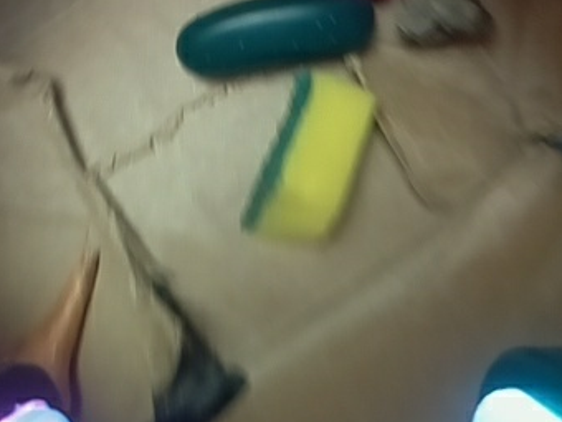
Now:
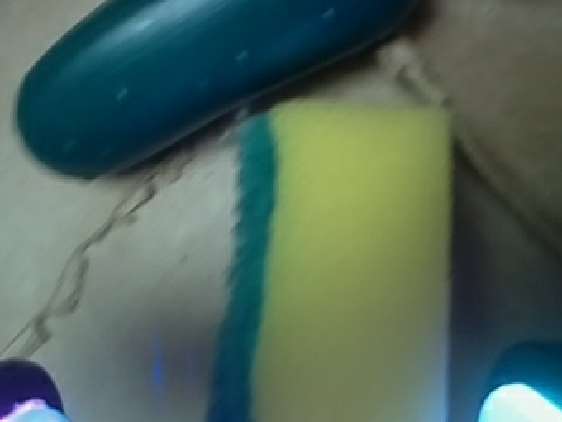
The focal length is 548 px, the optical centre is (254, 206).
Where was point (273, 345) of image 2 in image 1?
[285, 153]
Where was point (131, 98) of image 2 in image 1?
[243, 47]
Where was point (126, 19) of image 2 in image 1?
[248, 12]
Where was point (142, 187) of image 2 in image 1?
[220, 88]
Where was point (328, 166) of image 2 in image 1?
[319, 95]
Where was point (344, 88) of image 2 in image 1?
[325, 69]
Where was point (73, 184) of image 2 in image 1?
[184, 77]
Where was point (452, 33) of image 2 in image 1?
[376, 58]
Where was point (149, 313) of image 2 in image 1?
[208, 148]
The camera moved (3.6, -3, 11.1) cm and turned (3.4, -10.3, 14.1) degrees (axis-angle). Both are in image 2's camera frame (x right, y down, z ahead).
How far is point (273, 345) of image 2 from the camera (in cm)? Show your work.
In image 1: (285, 153)
Lens distortion: small
Without the rotation = (285, 153) rotated by (-3.4, 10.3, -14.1) degrees = (374, 166)
Parallax in y = 166 - 345 = -179 px
Pixels from centre = 166 - 206 = -40 px
Depth = (focal length × move down - pixels from centre × move ahead) / parallax = (548 × (-3) - (-40) × 11.1) / (-179) = (-1644 - (-444)) / (-179) = -1200 / (-179) = 6.7 cm
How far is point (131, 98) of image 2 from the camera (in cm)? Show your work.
In image 1: (243, 47)
Lens distortion: small
Without the rotation = (243, 47) rotated by (-3.4, 10.3, -14.1) degrees = (306, 76)
Parallax in x = 306 - 131 = 175 px
Pixels from centre = 306 - 254 = 52 px
Depth = (focal length × move right - pixels from centre × move ahead) / parallax = (548 × 3.6 - 52 × 11.1) / 175 = (1972.8 - 577.2) / 175 = 1395.6 / 175 = 8.0 cm
